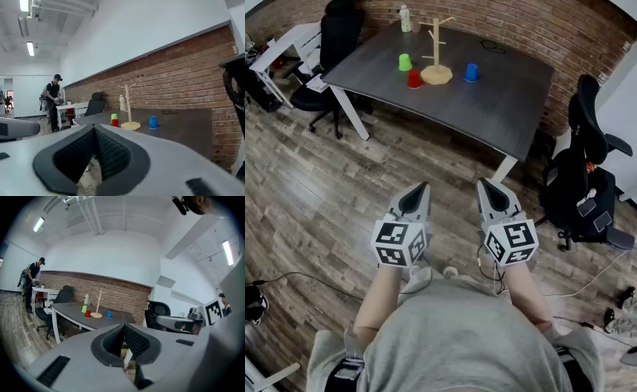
Operator: Give the range difference of the surface at (63, 44) relative to the surface at (34, 31).
a: 9.4 ft
b: 5.4 ft
Robot: b
Operator: Which has the larger distance to the camera, the surface at (18, 111) or the tree at (129, 107)?
a: the surface at (18, 111)
b: the tree at (129, 107)
Robot: a
Operator: What's the range from the camera to the surface at (123, 122)?
a: 3.0 ft
b: 4.4 ft
c: 9.9 ft
d: 6.6 ft
Robot: a
Operator: i need the depth for the surface at (100, 2)
a: 4.4 ft
b: 2.1 ft
Robot: a
Operator: Guess how far the surface at (109, 7) is from the lens.
a: 6.7 ft
b: 4.0 ft
Robot: b
Operator: Estimate, in the real 3D scene, the distance from the surface at (63, 44) to the tree at (129, 107).
a: 13.1 ft
b: 23.5 ft
Robot: a
